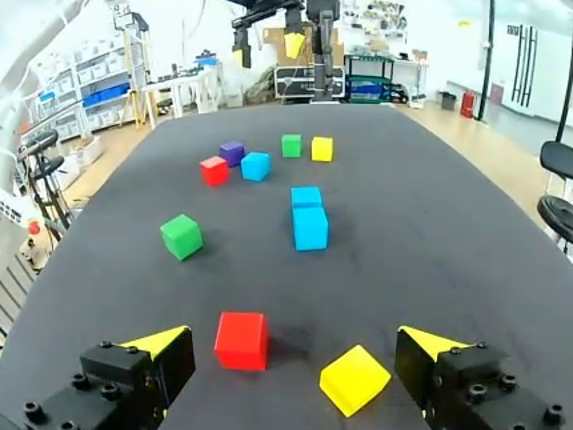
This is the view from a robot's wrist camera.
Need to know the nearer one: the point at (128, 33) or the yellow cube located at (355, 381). yellow cube located at (355, 381)
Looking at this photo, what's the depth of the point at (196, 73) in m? 2.16
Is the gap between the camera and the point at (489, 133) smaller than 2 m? No.
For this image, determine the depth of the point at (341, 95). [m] 3.75
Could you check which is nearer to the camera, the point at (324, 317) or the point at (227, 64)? point at (324, 317)
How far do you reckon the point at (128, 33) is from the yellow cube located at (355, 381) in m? 4.75
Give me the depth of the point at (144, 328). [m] 0.20
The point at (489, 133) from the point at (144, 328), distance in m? 4.30
